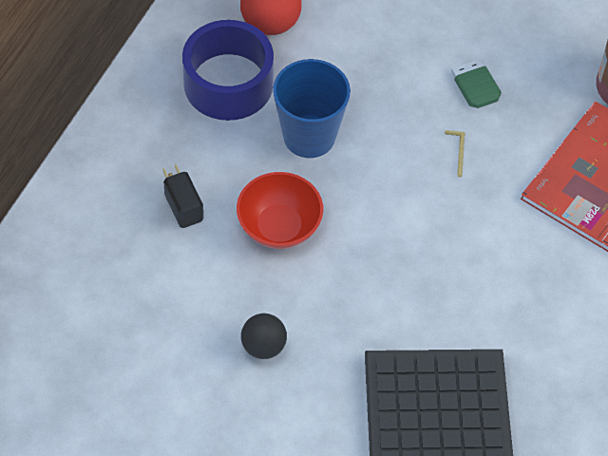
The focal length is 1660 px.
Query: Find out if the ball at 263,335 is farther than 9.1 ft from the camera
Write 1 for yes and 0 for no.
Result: 0
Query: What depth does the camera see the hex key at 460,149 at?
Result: About 6 ft from the camera.
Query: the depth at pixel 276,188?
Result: It's 5 ft away.
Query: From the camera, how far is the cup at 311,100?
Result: About 6 ft.
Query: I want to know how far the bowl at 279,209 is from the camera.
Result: About 5 ft.
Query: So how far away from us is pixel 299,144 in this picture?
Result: Somewhere near 5 ft.
